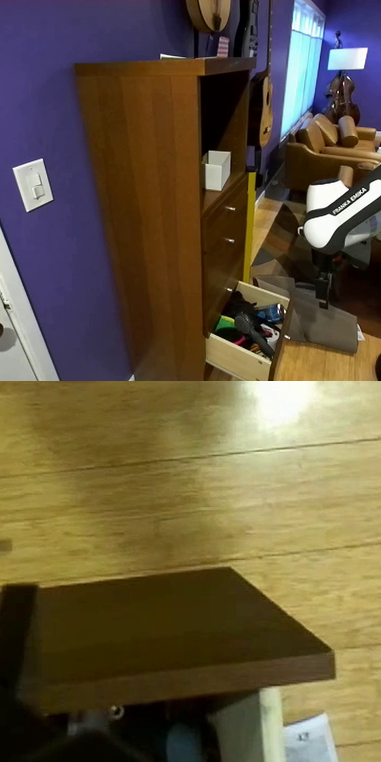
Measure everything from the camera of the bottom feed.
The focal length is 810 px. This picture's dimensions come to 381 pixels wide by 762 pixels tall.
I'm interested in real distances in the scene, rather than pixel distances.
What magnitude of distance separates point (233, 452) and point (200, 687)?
2.079ft

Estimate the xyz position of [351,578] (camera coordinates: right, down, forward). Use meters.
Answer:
(0.209, 0.009, 1.098)

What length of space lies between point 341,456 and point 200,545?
0.700 feet

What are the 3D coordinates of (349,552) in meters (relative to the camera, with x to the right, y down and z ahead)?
(0.205, -0.026, 1.090)

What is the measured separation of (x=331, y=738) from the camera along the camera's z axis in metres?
1.144

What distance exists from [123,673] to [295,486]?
66.5 cm

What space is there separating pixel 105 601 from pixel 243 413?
513 mm

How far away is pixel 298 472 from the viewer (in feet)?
3.457

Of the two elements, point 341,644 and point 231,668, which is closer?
point 231,668

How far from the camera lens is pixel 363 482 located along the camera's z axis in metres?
1.073

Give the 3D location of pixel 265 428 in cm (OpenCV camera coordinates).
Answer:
(9.3, -18.1, 103.4)

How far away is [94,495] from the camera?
39.75 inches

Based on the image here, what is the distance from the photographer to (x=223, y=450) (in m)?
1.029

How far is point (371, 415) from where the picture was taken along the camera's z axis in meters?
1.057

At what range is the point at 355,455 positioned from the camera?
1064 mm

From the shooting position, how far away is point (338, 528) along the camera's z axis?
108.0 cm

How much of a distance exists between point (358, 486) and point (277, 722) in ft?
2.164

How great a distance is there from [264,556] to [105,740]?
97.7 centimetres

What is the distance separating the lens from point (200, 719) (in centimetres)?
58.2
